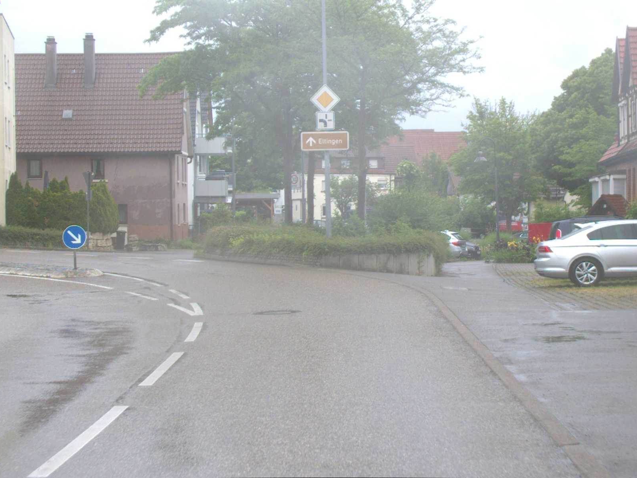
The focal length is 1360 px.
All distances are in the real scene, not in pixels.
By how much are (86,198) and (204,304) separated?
37.8 m

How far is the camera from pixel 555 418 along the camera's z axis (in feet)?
33.3

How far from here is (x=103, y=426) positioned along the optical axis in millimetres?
10064

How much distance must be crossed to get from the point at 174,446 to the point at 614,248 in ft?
71.6

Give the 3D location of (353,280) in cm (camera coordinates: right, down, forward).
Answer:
(77, 90, 2978)

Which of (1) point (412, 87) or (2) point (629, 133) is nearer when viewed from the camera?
(1) point (412, 87)

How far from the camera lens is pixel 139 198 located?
7217 cm

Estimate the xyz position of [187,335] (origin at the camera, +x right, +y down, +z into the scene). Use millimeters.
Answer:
(-1726, 1264, 18046)

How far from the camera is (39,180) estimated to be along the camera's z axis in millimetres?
72119

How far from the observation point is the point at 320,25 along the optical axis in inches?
1697

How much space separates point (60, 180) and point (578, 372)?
50.3 m

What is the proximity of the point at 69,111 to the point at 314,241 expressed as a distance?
39290 millimetres

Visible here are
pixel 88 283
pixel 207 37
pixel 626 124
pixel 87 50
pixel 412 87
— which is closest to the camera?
pixel 88 283

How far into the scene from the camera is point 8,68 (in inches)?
2334

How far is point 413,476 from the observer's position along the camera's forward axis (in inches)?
317

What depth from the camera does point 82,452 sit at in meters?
8.95

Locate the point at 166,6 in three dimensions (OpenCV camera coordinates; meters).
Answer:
(-4.70, -7.13, 42.28)

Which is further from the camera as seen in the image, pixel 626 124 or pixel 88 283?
pixel 626 124

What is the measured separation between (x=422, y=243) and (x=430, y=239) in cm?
46

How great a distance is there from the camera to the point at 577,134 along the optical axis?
249 feet

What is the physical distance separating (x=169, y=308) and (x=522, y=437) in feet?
46.4

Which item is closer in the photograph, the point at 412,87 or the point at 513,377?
the point at 513,377

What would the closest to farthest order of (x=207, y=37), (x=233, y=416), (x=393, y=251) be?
(x=233, y=416)
(x=393, y=251)
(x=207, y=37)
